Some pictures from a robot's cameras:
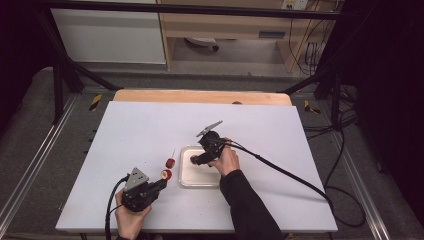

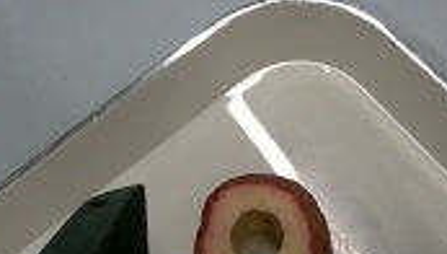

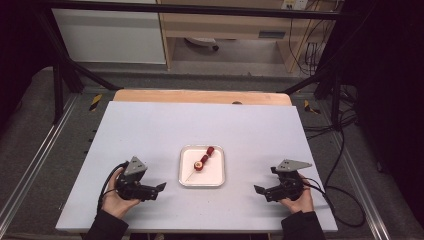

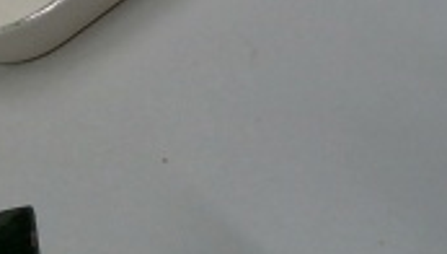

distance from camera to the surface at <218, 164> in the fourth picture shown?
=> 15.0cm
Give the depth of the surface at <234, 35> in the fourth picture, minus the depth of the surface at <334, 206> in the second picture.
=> 4.5cm
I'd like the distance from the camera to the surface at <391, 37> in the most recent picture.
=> 16.5cm
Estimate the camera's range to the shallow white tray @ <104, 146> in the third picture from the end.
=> 14.5cm
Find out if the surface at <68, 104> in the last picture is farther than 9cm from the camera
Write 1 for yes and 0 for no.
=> 1
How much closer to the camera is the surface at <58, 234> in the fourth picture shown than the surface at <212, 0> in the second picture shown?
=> 2.4cm
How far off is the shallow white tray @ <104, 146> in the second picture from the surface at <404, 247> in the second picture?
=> 7.8cm
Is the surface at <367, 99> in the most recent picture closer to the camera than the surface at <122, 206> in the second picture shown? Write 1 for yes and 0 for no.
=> 0
